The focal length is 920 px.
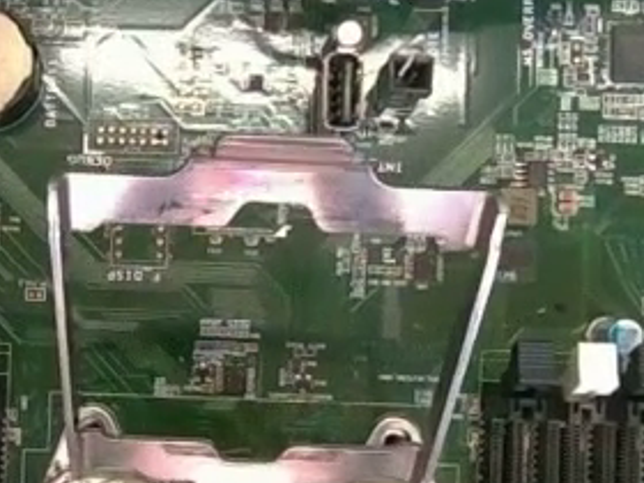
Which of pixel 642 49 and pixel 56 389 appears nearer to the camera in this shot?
pixel 56 389

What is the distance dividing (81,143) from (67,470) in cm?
6.0

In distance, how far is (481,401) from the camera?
6.75 inches

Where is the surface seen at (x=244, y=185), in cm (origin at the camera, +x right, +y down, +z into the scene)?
(-1.1, -0.7, 12.6)

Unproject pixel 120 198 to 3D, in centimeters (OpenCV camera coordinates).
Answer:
(-2.8, -0.6, 12.5)

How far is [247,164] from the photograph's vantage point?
12.4cm

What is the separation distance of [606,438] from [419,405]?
0.109ft

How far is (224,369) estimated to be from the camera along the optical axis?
6.54 inches

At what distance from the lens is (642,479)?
171 millimetres

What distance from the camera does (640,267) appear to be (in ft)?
0.59

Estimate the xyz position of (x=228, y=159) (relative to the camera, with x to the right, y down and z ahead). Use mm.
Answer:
(-13, -11, 124)

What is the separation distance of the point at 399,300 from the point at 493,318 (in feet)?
0.06

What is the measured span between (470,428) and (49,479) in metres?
0.08

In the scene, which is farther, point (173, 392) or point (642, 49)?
point (642, 49)

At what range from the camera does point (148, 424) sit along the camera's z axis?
16.2 centimetres

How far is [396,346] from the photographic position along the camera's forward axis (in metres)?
0.17

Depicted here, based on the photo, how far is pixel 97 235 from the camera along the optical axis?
0.17 metres

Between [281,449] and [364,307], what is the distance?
0.03m

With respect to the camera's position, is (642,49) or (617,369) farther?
(642,49)

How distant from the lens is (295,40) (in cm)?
17.7

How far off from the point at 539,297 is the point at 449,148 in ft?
0.11
